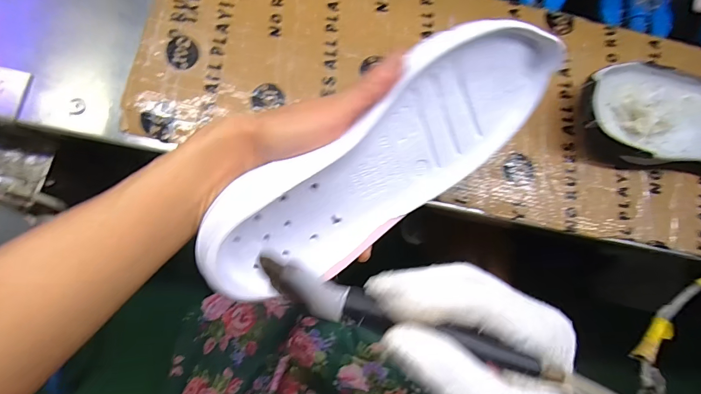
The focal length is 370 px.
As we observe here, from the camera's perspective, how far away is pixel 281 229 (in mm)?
255

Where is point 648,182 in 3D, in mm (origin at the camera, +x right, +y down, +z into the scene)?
(304, -15, 382)

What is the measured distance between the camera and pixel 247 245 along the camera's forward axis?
0.248 m

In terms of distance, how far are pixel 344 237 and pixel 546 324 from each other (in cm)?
13.7

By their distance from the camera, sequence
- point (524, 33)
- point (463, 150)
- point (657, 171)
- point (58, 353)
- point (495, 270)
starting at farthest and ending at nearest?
1. point (495, 270)
2. point (657, 171)
3. point (463, 150)
4. point (524, 33)
5. point (58, 353)

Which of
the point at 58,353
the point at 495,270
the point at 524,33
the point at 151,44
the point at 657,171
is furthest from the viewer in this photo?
the point at 495,270

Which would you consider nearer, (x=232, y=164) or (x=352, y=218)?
(x=232, y=164)

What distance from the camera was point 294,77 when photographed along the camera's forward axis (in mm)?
353

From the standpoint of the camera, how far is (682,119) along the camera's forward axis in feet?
1.205

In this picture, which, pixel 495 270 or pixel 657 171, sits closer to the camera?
pixel 657 171

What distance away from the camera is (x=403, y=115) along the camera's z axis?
25.1 cm

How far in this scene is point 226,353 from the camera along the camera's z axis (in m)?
0.417

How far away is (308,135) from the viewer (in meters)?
0.231

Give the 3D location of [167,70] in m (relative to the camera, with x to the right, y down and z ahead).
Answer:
(-0.167, -0.116, 0.339)

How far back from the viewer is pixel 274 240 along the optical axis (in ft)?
0.843

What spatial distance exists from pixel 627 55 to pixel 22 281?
53.4 centimetres

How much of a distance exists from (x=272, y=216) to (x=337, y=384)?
0.213 m

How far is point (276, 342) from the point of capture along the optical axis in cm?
42.6

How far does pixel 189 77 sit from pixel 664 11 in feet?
1.831

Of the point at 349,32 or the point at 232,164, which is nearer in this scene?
the point at 232,164

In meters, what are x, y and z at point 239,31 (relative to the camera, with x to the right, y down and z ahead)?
(-0.105, -0.158, 0.354)

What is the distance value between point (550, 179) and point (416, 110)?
0.654ft

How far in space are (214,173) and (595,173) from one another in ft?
1.198
